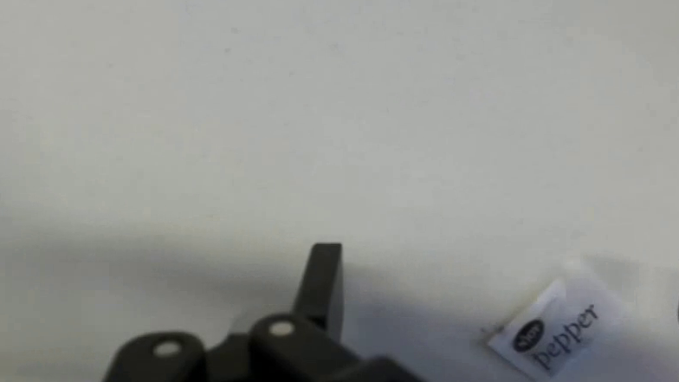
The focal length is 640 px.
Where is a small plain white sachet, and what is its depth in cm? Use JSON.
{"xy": [577, 311], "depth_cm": 19.6}
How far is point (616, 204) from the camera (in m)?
0.18
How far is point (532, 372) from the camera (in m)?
0.20
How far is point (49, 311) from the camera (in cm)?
19.5
